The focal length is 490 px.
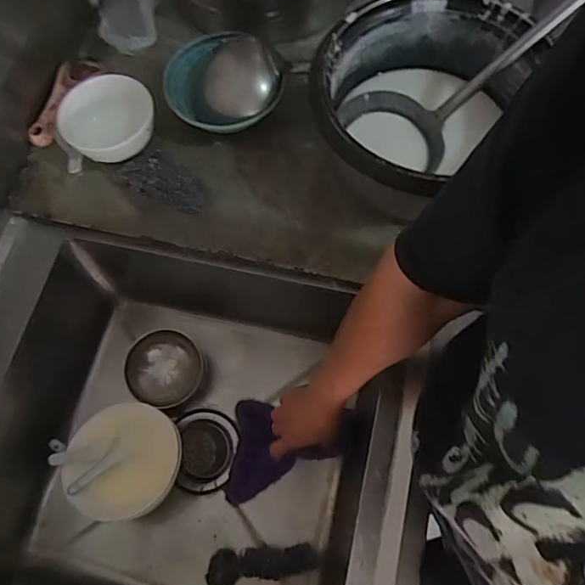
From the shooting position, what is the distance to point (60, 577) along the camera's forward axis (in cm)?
59.1

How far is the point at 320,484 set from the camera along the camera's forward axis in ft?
2.178

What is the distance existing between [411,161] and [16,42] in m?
0.663

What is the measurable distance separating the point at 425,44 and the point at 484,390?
1.685ft

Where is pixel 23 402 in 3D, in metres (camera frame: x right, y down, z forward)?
(-0.358, 0.146, 0.624)

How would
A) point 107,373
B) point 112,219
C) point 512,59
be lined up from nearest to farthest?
point 512,59 < point 112,219 < point 107,373

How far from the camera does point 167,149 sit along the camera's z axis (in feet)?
1.995

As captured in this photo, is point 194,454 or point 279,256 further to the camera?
point 194,454

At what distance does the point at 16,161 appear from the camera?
0.610 meters

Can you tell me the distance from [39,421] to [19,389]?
6.5cm

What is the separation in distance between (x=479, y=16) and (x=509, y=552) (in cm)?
54.5

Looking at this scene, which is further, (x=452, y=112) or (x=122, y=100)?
(x=122, y=100)

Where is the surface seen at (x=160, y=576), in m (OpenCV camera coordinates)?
(-0.176, 0.377, 0.621)

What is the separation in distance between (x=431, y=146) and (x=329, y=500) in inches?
18.87

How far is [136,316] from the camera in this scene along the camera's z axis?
770 millimetres

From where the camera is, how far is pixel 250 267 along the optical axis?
1.864ft

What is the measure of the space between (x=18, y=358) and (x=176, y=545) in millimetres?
326

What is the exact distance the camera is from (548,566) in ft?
0.644

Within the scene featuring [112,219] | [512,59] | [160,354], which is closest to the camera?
[512,59]

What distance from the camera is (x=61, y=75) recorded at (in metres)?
0.659

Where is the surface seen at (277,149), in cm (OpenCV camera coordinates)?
(-2.0, -18.0, 62.6)

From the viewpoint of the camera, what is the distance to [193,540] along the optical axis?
644 millimetres

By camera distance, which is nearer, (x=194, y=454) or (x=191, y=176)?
(x=191, y=176)
